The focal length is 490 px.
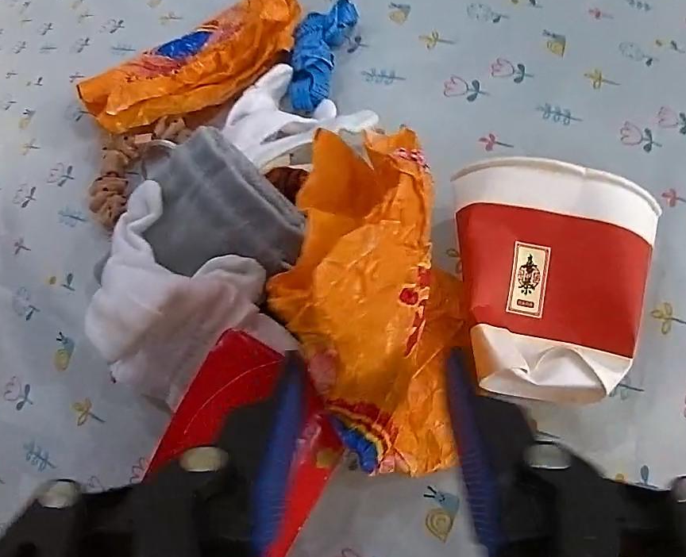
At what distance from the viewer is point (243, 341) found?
15.5 cm

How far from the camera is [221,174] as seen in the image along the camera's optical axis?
17.7 cm

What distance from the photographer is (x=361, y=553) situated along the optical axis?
0.173m

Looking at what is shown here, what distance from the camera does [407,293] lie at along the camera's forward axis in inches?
4.55

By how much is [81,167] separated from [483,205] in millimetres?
236

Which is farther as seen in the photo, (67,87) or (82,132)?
(67,87)

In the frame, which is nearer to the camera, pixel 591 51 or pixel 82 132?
pixel 591 51

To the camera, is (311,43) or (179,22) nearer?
(311,43)

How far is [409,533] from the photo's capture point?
6.82 inches

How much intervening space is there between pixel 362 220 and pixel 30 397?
0.217m

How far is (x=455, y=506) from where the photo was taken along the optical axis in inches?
6.85

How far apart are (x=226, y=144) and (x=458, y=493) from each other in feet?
0.535

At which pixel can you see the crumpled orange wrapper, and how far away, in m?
[374,299], 0.108 m

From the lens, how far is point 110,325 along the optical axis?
146mm

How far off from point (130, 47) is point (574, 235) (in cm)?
31.3

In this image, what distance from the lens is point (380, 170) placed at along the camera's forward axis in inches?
4.59

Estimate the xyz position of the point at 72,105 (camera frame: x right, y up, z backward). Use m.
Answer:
(-0.191, 0.116, -0.292)

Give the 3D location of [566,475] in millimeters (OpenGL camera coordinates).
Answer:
(37, -34, -72)
